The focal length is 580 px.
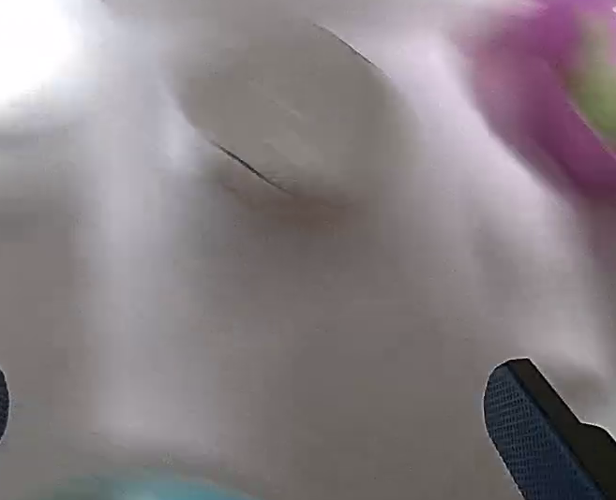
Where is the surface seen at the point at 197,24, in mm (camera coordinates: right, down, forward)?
(-82, -171, 412)

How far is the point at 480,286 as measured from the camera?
396 millimetres

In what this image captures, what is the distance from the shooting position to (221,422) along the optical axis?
11.95 inches

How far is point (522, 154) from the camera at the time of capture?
461 millimetres

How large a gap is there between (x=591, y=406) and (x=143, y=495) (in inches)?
12.11

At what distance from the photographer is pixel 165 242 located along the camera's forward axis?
344mm

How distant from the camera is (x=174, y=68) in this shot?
1.319 feet

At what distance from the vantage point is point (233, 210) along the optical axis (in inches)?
14.43

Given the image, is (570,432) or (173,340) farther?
(173,340)

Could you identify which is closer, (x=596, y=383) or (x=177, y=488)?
(x=177, y=488)

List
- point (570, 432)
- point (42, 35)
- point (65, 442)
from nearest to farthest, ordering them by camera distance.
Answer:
point (570, 432) → point (65, 442) → point (42, 35)

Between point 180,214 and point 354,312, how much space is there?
123 mm

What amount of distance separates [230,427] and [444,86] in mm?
330

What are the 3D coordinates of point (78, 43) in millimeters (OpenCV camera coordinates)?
(-169, -153, 389)

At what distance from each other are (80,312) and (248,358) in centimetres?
9.9

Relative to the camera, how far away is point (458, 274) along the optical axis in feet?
1.294

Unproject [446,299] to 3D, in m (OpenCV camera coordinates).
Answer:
(0.093, 0.033, 0.383)

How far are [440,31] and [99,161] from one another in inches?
12.07

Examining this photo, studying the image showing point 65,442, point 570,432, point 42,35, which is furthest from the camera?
point 42,35

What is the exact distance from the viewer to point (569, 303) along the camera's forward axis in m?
0.414

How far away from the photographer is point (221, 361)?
31.9 cm

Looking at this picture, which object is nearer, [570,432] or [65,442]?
[570,432]

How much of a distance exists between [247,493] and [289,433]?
0.135ft
